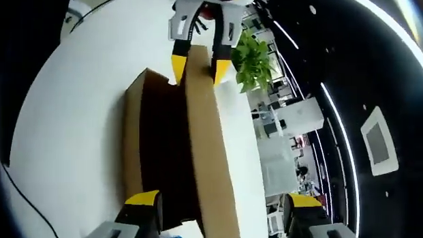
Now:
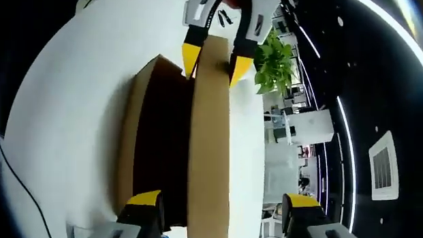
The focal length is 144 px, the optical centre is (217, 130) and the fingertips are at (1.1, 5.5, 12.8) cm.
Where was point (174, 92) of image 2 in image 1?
[165, 100]
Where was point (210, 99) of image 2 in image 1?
[201, 103]
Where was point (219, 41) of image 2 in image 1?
[200, 49]
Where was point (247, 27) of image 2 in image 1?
[222, 34]
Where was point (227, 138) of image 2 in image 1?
[221, 138]
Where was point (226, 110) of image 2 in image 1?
[216, 112]
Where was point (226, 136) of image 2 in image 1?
[220, 137]
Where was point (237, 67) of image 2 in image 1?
[218, 70]
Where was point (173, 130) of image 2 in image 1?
[170, 134]
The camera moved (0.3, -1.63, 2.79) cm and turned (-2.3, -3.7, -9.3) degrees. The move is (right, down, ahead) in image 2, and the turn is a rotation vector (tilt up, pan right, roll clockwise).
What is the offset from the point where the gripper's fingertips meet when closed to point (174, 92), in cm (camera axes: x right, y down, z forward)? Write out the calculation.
In image 1: (165, 100)
Lens distortion: small
Without the rotation = (165, 100) rotated by (2.3, 3.7, 9.3) degrees = (181, 87)
Disparity in x = 181 − 174 = 7 px, too small to triangulate
Depth by eye ≈ 23.7 cm
Right of the camera ≈ -7.5 cm
Down from the camera ≈ -6.6 cm
From the fingertips = (right, down, depth) − fingertips = (-7.5, -6.6, 23.7) − (1.1, 5.5, 12.8) = (-8.6, -12.1, 10.9) cm
Is that point where the fingertips would close? no
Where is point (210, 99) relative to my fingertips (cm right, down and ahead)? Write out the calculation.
In image 1: (201, 103)
Lens distortion: small
Without the rotation = (201, 103) rotated by (2.3, 3.7, 9.3) degrees = (215, 96)
Disparity in x = 215 − 210 = 5 px, too small to triangulate
Depth by eye ≈ 15.9 cm
Right of the camera = (x − centre x) × depth / focal length = (210 − 217) × 15.9 / 144 = -0.8 cm
Down from the camera = (y − centre y) × depth / focal length = (99 − 130) × 15.9 / 144 = -3.4 cm
From the fingertips = (right, down, depth) − fingertips = (-0.8, -3.4, 15.9) − (1.1, 5.5, 12.8) = (-1.9, -8.9, 3.1) cm
Is that point where the fingertips would close? no
